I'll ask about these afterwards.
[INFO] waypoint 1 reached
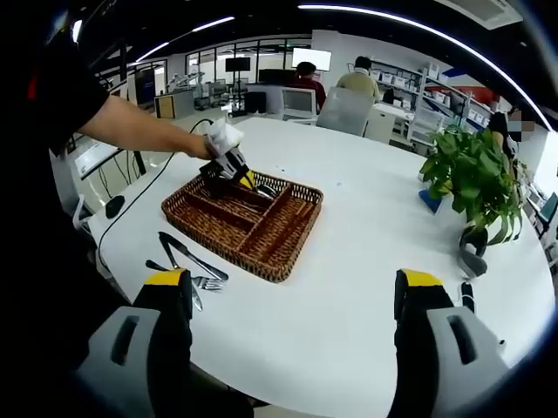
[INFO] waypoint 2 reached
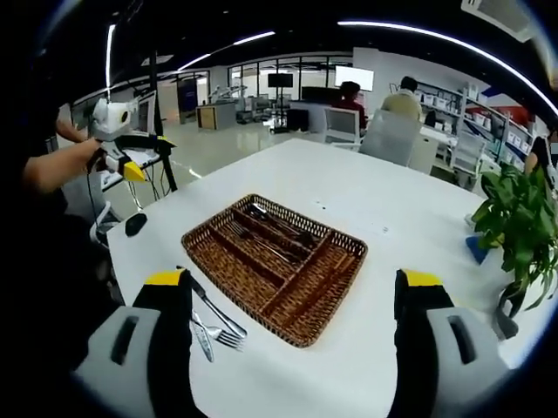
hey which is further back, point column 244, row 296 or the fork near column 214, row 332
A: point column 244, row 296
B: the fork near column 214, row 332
A: point column 244, row 296
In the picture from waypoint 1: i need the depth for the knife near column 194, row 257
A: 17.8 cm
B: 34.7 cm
B: 34.7 cm
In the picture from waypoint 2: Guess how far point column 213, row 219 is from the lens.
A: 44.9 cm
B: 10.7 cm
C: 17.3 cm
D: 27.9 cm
A: 44.9 cm
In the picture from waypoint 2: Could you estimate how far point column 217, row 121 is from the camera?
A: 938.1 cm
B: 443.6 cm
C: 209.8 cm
B: 443.6 cm
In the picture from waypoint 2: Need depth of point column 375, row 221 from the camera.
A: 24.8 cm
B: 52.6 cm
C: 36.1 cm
B: 52.6 cm
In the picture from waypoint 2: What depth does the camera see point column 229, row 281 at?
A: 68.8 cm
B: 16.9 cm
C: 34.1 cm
C: 34.1 cm
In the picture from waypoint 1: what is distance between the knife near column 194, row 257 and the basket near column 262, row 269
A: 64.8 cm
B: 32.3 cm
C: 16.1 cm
C: 16.1 cm
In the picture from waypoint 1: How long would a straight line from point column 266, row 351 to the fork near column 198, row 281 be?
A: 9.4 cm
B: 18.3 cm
B: 18.3 cm
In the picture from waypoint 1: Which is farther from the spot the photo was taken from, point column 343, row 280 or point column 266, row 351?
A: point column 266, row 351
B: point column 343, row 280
B: point column 343, row 280
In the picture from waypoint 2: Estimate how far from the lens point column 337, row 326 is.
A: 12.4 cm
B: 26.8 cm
B: 26.8 cm
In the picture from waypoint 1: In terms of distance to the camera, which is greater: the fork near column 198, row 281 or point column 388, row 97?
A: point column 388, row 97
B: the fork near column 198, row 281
A: point column 388, row 97
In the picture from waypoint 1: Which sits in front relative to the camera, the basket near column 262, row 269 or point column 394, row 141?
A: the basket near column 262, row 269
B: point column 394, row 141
A: the basket near column 262, row 269
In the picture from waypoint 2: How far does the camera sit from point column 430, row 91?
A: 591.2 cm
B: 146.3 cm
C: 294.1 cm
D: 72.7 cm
C: 294.1 cm
